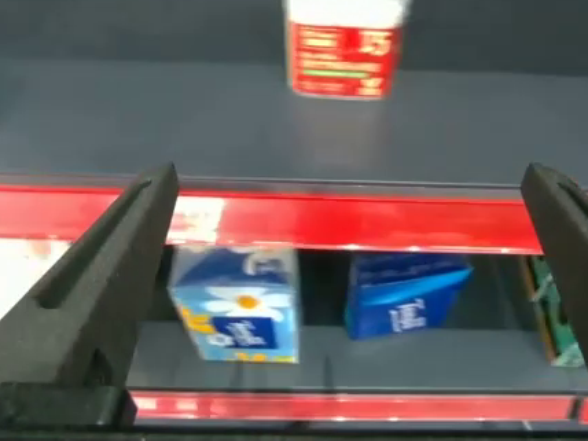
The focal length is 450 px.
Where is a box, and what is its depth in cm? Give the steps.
Position in the image: (234, 285)
Edge pixels: (174, 303), (296, 305)
Span in pixels = √((296 − 174)² + (305 − 303)²) = 122 px
True span ≈ 14.0 cm
Depth = focal length × true span / span in pixels = 450 × 14.0 / 122 = 51.6 cm
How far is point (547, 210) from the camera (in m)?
0.115
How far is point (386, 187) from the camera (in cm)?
30.3
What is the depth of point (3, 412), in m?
0.060
